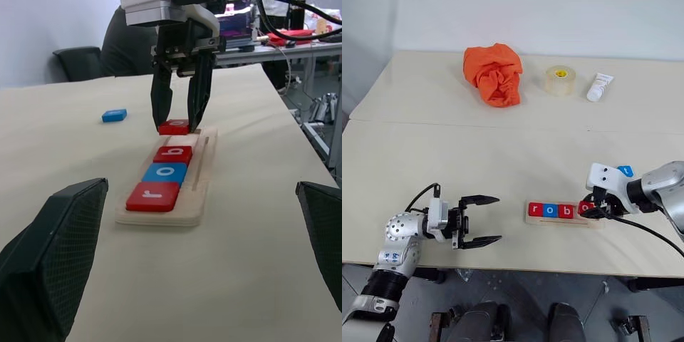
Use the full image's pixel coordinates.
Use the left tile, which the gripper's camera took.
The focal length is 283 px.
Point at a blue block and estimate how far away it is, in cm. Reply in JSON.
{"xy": [114, 114], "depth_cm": 42.9}
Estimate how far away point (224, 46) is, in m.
0.26
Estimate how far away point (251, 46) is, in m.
1.05
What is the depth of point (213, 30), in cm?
25.8
